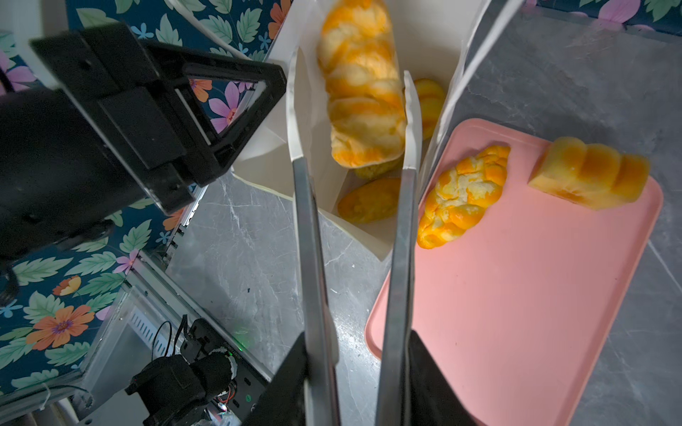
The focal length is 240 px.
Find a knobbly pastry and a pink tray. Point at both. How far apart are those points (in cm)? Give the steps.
Knobbly pastry: at (467, 190), depth ≈ 34.1 cm
Pink tray: at (519, 290), depth ≈ 33.5 cm
Offset in the image plane ≈ 15.0 cm
Depth offset = 34.1 − 33.5 = 0.6 cm
Total distance = √(offset in the image plane² + depth offset²) = √(15.0² + 0.6²) = 15.0 cm
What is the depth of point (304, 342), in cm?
8.2
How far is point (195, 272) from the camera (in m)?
0.492
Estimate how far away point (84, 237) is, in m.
0.117
